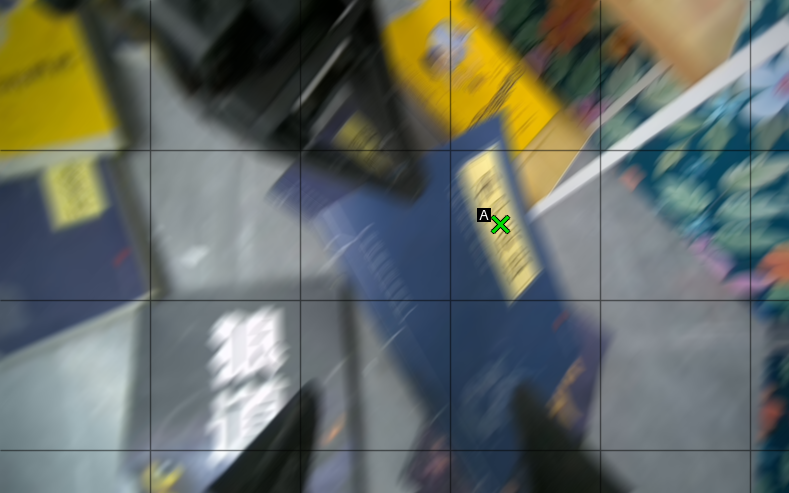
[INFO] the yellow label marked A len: 3.6 inches.
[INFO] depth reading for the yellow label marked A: 7.2 inches.
